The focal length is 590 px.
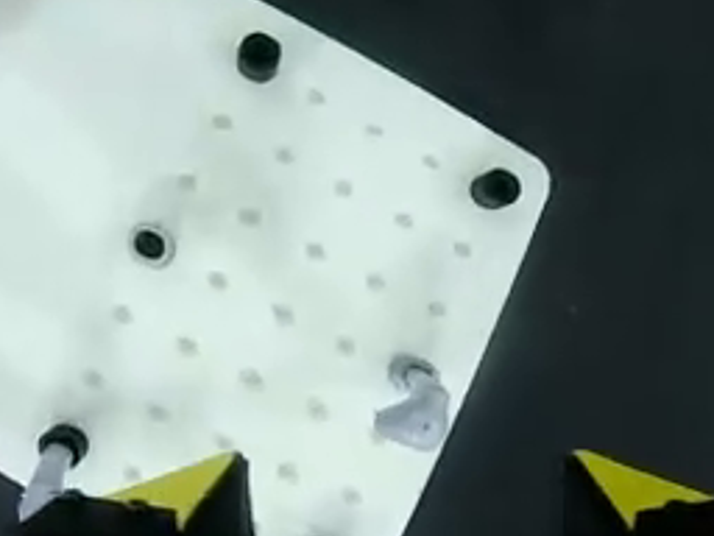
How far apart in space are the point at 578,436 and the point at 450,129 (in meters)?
0.11

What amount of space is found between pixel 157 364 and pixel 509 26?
157 millimetres

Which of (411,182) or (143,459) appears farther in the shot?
(411,182)

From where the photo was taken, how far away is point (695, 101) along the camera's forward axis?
20.6cm

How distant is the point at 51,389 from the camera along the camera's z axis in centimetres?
14.6

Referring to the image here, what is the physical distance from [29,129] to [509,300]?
155 mm

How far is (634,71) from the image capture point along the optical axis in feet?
0.66

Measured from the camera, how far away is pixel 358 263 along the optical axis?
168 millimetres

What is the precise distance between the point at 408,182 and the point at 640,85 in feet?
0.35

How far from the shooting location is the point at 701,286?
0.20m

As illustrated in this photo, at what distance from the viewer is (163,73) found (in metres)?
0.16

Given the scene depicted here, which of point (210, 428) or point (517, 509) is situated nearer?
point (210, 428)

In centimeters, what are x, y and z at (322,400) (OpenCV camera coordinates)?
(-1.0, 3.7, 16.3)

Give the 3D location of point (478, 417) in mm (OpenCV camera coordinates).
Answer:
(37, 47, 177)

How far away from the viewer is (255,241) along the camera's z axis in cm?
16.2

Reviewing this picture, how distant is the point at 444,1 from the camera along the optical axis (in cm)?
18.4

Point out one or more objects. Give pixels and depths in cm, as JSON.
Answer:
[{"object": "lavender earbud", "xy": [405, 411], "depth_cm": 13.5}]
